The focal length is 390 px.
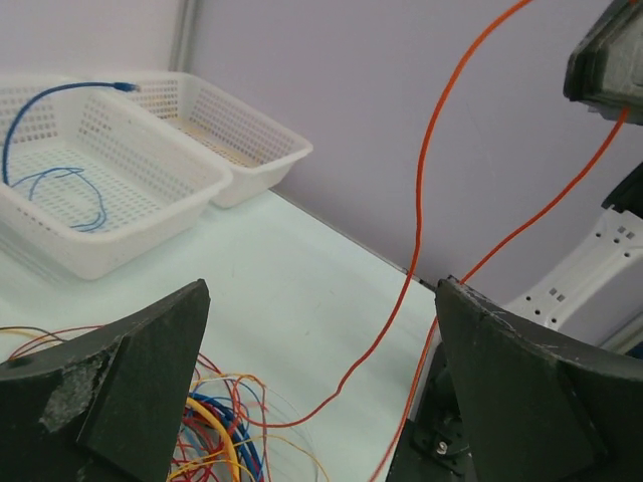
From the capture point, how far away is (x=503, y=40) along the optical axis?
614 mm

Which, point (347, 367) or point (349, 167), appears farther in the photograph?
point (349, 167)

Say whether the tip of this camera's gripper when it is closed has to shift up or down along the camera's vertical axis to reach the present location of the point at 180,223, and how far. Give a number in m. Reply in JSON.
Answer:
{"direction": "up", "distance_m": 0.046}

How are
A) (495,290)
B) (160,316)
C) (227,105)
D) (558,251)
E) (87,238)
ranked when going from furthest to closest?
(227,105)
(495,290)
(558,251)
(87,238)
(160,316)

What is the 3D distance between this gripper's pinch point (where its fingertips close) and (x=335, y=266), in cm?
53.0

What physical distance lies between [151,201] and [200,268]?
6.13 inches

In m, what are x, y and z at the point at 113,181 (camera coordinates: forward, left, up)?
(0.618, 0.336, 0.099)

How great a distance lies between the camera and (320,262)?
67.3cm

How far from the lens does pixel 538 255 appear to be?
72.2 cm

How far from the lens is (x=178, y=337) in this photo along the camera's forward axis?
0.119m

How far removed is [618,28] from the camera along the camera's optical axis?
0.369 ft

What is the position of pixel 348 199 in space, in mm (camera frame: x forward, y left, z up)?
(833, -49, 95)

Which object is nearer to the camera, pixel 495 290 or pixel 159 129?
pixel 159 129

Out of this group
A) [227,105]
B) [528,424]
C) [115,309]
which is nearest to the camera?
[528,424]

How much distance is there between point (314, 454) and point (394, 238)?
19.74 inches

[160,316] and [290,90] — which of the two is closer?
[160,316]

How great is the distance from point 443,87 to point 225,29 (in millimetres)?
454

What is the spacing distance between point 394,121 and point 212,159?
34.6cm

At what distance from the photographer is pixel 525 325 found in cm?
9.7

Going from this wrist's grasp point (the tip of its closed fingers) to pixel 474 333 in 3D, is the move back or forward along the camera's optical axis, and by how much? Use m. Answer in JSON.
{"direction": "back", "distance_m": 0.039}

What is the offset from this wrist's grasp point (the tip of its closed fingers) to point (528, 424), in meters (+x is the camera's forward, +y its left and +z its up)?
(-0.067, -0.045, -0.020)

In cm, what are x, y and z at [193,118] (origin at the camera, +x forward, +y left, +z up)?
(87.4, 29.4, 28.0)

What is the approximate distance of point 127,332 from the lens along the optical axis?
9.3cm

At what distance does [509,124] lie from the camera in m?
0.658

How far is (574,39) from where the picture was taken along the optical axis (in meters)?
0.580

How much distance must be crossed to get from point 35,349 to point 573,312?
0.562 m

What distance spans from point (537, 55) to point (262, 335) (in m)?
0.590
